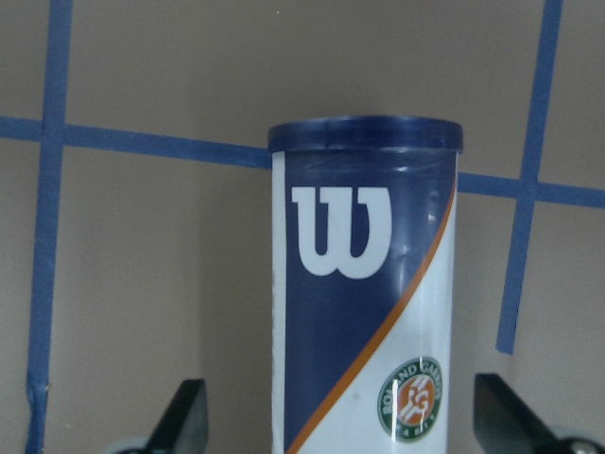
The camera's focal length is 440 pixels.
the depth at the spot at 336,307?
(A) 3.4 cm
(B) 9.3 cm
(C) 5.6 cm
(D) 15.4 cm
D
The spot at 407,345 and the spot at 474,255: which is further from the camera?
(A) the spot at 474,255
(B) the spot at 407,345
A
What is the distance between the camera and the spot at 183,71?
(A) 43.1 cm
(B) 20.8 cm
B
Estimate how far the spot at 183,71 lies from the spot at 98,36 in the physical scene.
(A) 0.5 cm
(B) 4.1 cm
(C) 1.1 cm
(D) 2.1 cm
B
Depth reading at the spot at 311,338?
(A) 62.0 cm
(B) 8.0 cm
(C) 15.9 cm
(D) 31.4 cm
C
Say the depth of the spot at 254,282.
(A) 21.9 cm
(B) 40.1 cm
A
